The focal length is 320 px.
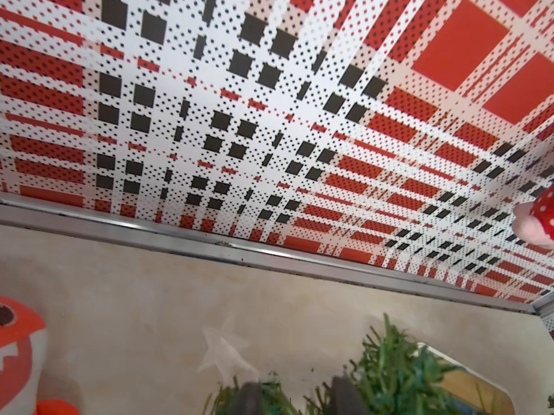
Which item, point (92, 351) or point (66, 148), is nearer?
point (92, 351)

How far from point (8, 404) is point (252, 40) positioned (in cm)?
32.6

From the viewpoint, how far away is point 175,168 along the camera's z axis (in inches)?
16.28

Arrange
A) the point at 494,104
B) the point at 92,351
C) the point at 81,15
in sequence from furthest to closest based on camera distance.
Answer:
the point at 494,104 → the point at 92,351 → the point at 81,15

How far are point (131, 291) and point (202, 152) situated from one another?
17.6cm

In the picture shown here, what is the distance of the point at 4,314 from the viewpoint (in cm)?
25.2

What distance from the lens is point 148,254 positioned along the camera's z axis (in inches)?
16.43

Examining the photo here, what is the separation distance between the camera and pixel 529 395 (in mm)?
541

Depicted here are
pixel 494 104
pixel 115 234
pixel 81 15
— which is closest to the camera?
pixel 81 15

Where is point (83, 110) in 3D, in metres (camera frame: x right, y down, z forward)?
(-0.200, -0.094, 0.344)

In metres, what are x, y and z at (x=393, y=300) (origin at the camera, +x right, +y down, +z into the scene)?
(0.208, 0.154, 0.546)

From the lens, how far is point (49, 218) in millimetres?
406

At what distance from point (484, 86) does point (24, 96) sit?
483 millimetres

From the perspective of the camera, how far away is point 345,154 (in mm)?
419

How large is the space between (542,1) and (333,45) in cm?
19.6

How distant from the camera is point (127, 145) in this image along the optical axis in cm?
38.3

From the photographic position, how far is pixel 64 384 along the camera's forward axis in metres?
0.30

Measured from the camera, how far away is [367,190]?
0.47 m

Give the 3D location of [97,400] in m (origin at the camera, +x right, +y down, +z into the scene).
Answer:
(-0.167, 0.169, 0.302)

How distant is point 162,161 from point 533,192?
0.57 meters

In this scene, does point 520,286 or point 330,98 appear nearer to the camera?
point 330,98

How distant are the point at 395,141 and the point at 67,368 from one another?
430 mm

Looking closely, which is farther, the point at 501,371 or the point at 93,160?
the point at 501,371
